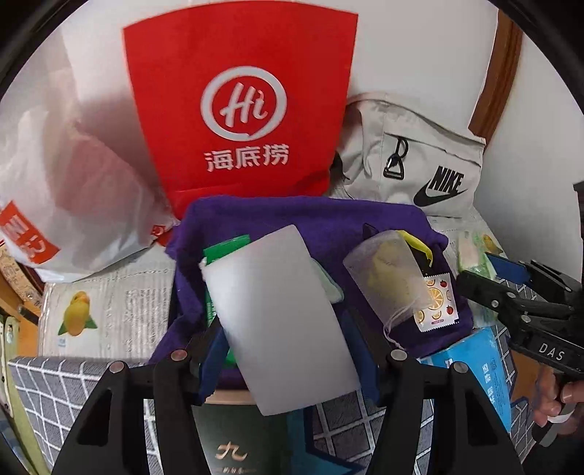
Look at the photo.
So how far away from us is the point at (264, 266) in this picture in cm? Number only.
9.9
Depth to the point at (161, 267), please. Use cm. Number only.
24.9
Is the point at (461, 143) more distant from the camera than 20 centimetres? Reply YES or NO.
YES
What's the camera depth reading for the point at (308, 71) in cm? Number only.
16.6
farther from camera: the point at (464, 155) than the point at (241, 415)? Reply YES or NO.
YES
